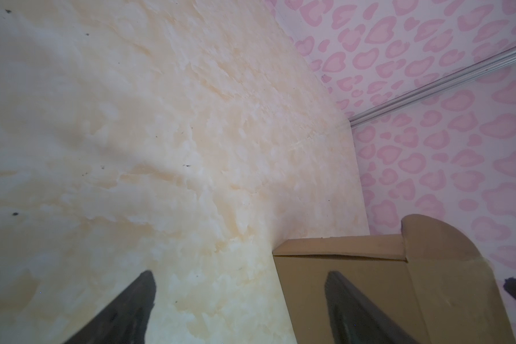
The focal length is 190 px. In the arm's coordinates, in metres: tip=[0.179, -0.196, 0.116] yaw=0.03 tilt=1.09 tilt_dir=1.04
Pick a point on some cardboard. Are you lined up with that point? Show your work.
Cardboard: at (423, 274)
Going straight down, the gripper lands at: (149, 269)
Error right in the image ≈ 0.164 m
Error up in the image ≈ -0.005 m
Image right, in the arm's axes = (cos(yaw), sin(yaw)) = (cos(0.03), sin(0.03)) = (1.000, 0.030)
Image up, in the arm's axes = (-sin(yaw), cos(yaw)) = (-0.030, 1.000)
Move = error right * image right + error up * image up = 0.164 * (1.000, 0.030) + (-0.005) * (-0.030, 1.000) = (0.164, 0.000) m
Goal = tip + move = (0.179, -0.196) + (0.164, 0.000) = (0.343, -0.196) m
Length of the move = sqrt(0.164^2 + 0.000^2) = 0.164 m
Lined up (within 0.02 m)? 0.164 >= 0.02, so no
